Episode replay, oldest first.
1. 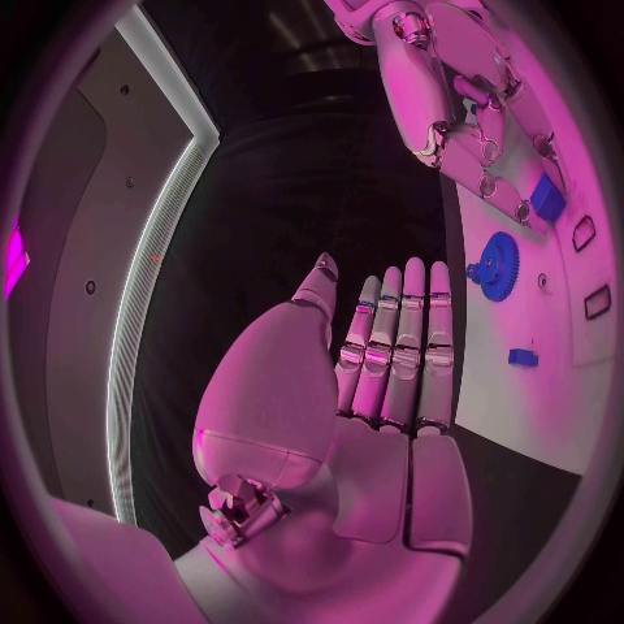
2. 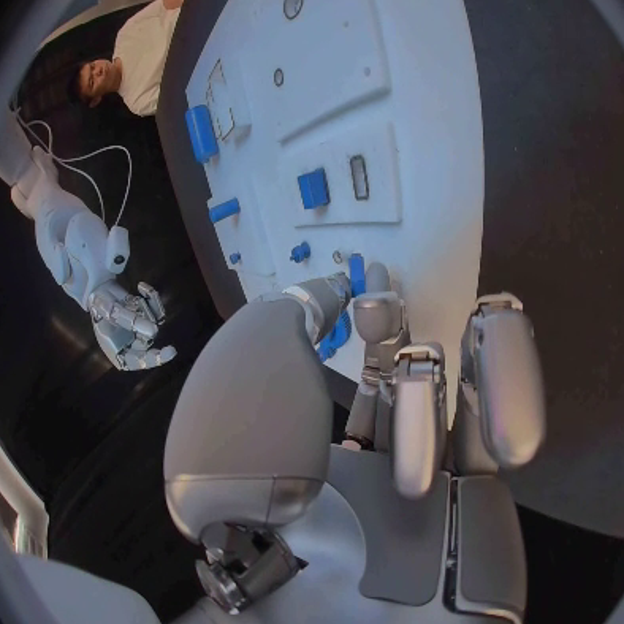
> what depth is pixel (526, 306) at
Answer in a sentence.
In camera coordinates, pixel (526, 306) has a depth of 9.0 cm.
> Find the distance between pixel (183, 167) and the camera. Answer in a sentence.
The estimated depth of pixel (183, 167) from the camera is 42.5 cm.
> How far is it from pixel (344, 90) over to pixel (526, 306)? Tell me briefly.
Straight-line distance, pixel (344, 90) to pixel (526, 306): 15.9 cm.
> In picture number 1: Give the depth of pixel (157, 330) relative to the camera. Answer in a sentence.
The estimated depth of pixel (157, 330) from the camera is 83.3 cm.
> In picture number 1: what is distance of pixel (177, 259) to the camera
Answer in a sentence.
The depth of pixel (177, 259) is 87.8 cm.
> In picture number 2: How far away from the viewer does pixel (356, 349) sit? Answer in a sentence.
In camera coordinates, pixel (356, 349) has a depth of 22.4 cm.
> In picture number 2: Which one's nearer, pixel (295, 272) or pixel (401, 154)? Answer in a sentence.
For pixel (295, 272) versus pixel (401, 154), closer to the camera is pixel (401, 154).
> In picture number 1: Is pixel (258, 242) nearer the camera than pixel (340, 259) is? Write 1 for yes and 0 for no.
0
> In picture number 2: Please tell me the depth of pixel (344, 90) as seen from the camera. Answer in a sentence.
The distance from the camera to pixel (344, 90) is 11.1 cm.
